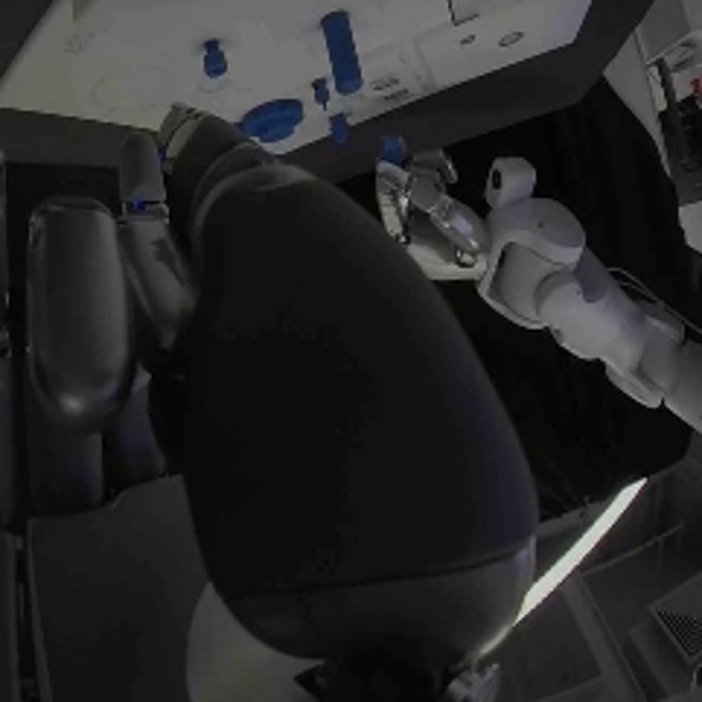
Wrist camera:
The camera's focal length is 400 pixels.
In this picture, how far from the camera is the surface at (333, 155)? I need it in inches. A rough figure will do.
about 24 inches
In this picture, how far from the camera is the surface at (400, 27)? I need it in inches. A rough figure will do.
about 10 inches
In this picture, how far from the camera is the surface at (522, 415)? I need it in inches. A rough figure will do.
about 51 inches
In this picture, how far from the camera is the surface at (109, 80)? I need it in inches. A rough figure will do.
about 7 inches
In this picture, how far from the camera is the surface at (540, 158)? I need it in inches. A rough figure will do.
about 45 inches
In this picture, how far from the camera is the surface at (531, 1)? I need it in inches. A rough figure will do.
about 9 inches
